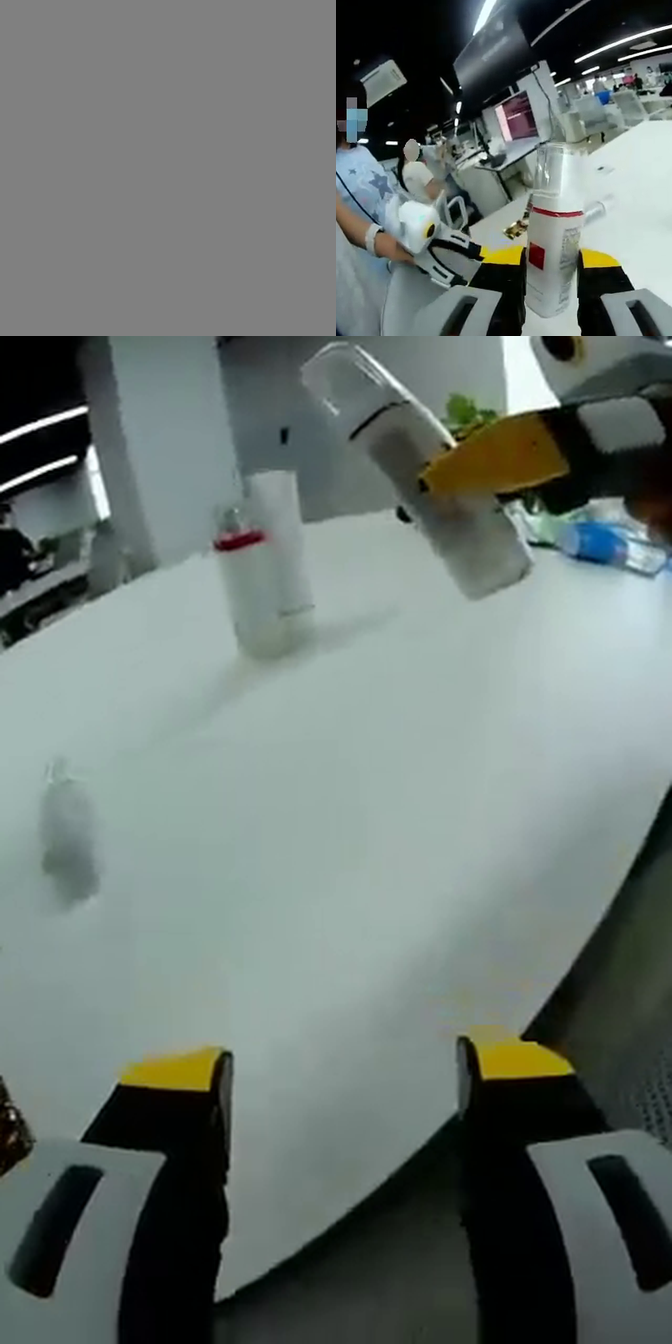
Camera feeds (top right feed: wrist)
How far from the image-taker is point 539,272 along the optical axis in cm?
8.9

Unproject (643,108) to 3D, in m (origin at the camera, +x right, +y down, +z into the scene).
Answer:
(1.393, -0.654, 1.265)

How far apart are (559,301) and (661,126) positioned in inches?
38.85

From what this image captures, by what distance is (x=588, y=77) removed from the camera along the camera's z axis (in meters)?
4.295

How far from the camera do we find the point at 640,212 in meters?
0.266

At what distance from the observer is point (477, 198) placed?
1906mm

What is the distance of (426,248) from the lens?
0.228 meters

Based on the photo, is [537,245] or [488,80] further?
[488,80]

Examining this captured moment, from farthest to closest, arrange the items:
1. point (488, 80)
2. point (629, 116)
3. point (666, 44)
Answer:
point (666, 44) → point (629, 116) → point (488, 80)

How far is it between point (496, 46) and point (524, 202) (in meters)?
0.650

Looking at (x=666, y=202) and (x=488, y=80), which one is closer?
(x=666, y=202)

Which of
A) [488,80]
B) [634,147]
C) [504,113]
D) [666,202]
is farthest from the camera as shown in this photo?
[504,113]

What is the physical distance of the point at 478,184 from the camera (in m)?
1.883

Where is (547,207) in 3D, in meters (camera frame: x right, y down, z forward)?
(0.022, 0.021, 0.086)

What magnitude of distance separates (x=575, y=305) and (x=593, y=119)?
2.742 metres

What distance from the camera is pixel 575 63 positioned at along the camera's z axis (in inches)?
165.89

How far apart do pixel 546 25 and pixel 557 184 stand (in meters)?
3.744

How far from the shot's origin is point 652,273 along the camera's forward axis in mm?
143

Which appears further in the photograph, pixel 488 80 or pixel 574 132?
pixel 574 132

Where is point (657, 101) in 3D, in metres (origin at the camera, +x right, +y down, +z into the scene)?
(1.980, -0.945, 1.477)

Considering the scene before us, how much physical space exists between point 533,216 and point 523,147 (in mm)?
669

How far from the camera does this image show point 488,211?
195.7 centimetres

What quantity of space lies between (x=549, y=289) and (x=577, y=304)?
168 mm
